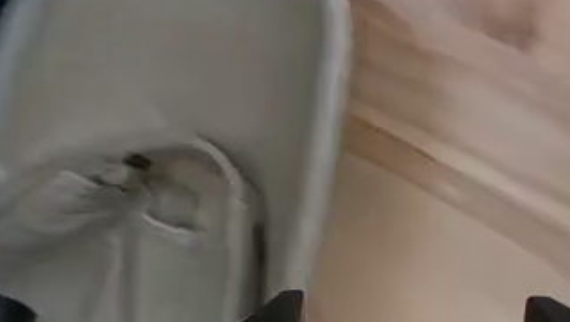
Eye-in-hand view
### Give me the range from the camera to pixel (170, 299). Answer in inches. A rough figure will do.
11 inches

### Distance of pixel (2, 294) from the lens in inches? A rough figure will do.
12 inches

### how far away is pixel (547, 126) from the camera in this shot
Answer in inches. A rough figure will do.
7 inches

